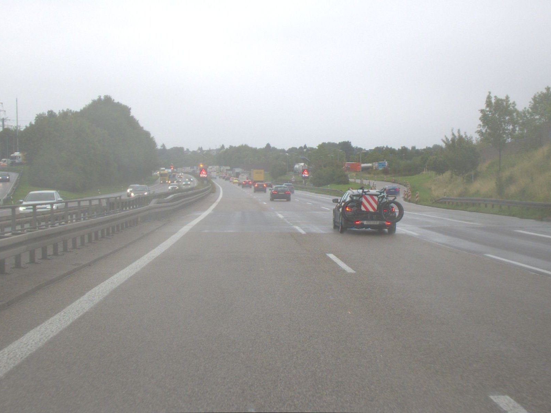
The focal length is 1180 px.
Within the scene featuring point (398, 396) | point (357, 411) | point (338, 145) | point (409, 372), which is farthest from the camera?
point (338, 145)

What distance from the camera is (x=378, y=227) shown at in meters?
37.9

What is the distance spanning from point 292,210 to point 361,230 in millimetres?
2234

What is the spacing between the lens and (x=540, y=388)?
921 cm

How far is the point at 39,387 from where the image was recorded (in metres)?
9.05

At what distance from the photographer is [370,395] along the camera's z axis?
8.67 meters

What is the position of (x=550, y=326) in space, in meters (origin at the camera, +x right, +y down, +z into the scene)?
(3.08, 1.34, 13.27)

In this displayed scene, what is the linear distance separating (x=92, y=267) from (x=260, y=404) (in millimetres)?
13391

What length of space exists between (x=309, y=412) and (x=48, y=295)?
873 centimetres

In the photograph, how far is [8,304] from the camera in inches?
575

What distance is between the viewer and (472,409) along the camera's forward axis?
8281 mm

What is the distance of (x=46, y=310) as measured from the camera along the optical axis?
47.7 ft

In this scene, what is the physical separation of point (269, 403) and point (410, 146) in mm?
28222

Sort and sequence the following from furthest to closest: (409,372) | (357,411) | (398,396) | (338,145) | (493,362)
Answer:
(338,145), (493,362), (409,372), (398,396), (357,411)

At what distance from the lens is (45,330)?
12.4 m

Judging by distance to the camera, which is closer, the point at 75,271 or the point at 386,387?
the point at 386,387

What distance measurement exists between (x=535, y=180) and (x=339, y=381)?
6954 cm

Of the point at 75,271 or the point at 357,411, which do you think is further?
the point at 75,271

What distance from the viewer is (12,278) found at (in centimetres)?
1815

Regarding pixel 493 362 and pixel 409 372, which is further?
pixel 493 362

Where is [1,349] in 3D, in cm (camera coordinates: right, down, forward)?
(-258, 134, 1111)

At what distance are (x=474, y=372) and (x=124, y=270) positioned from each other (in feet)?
39.2

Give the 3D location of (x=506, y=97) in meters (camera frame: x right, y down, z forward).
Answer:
(15.37, -7.26, 78.94)
